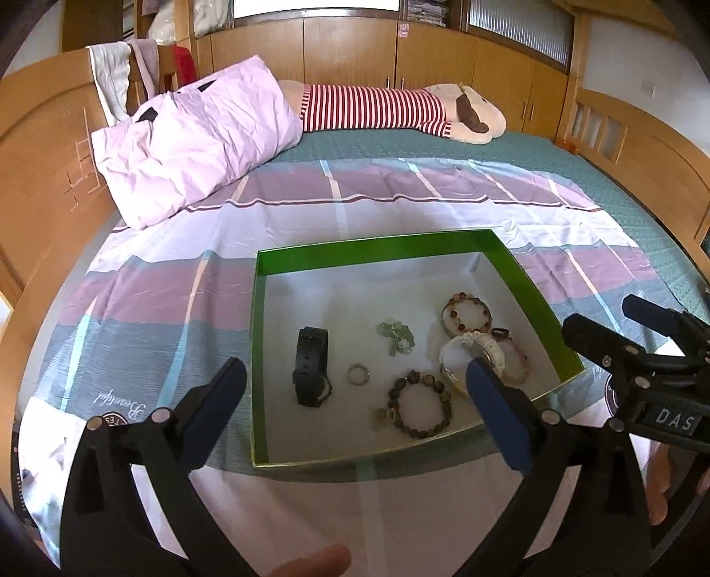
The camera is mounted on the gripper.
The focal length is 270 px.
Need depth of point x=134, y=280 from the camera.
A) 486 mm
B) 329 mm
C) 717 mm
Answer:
B
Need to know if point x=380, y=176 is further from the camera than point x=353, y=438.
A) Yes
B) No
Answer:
A
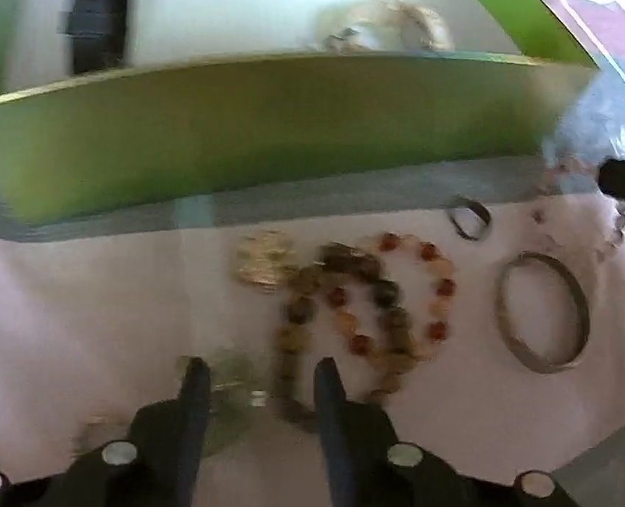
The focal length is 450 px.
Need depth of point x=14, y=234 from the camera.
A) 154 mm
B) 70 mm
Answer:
A
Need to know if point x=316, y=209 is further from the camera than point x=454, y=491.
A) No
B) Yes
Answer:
B
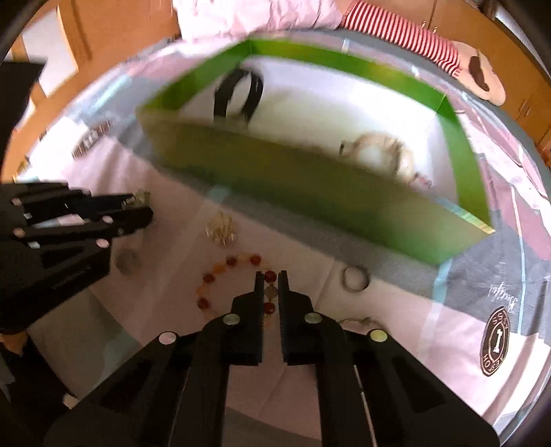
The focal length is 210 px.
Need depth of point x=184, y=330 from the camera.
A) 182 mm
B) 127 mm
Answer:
B
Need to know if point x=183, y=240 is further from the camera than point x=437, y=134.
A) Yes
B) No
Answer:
B
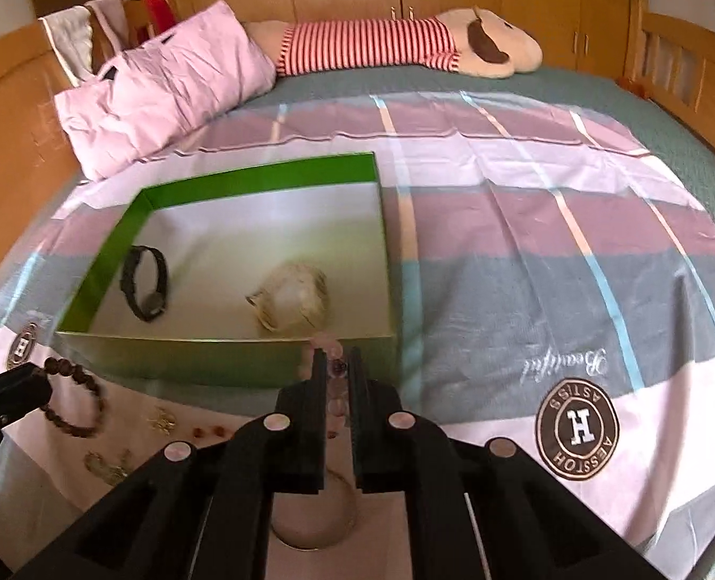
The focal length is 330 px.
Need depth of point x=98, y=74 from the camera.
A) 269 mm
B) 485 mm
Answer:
B
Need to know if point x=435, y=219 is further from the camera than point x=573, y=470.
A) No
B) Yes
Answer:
B
